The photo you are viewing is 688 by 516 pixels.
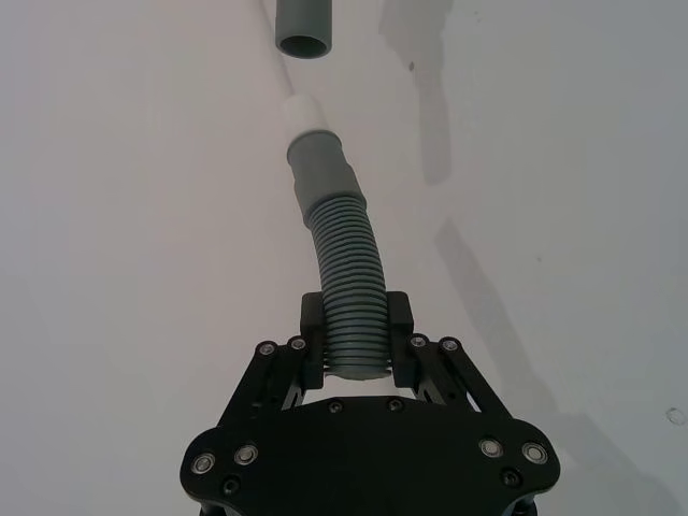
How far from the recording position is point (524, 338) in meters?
0.219

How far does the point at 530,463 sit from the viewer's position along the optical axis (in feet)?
0.310

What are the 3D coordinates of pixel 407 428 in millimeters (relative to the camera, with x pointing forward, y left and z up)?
(103, -15, -43)

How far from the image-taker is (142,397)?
365mm

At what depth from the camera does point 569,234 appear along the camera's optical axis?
7.68 inches

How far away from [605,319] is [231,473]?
0.170 m

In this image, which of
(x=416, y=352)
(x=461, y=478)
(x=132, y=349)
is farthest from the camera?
(x=132, y=349)

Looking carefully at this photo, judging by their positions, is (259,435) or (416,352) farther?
(416,352)

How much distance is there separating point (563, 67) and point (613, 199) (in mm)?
65

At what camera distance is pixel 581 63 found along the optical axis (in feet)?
0.610

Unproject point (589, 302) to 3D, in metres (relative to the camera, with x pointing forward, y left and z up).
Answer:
(0.191, -0.111, -0.023)

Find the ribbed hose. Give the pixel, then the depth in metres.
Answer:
[345, 254], 0.166 metres

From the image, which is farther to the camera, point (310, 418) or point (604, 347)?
point (604, 347)

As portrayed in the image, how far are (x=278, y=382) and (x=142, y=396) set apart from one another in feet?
0.957

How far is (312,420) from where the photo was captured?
10.7 cm

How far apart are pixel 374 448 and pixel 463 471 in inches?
0.80

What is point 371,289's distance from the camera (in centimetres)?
16.2

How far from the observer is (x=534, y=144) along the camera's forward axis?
0.678 ft
